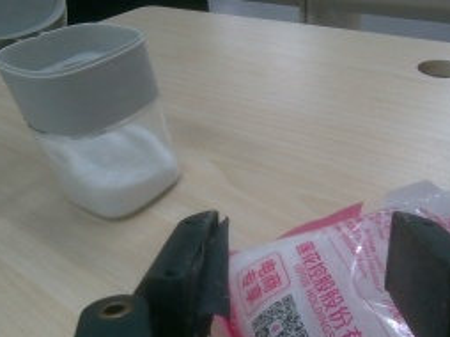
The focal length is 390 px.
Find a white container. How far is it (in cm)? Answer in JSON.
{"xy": [77, 75], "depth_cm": 19.7}
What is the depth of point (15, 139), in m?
0.363
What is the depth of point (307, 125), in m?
0.343
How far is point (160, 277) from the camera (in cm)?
6.8
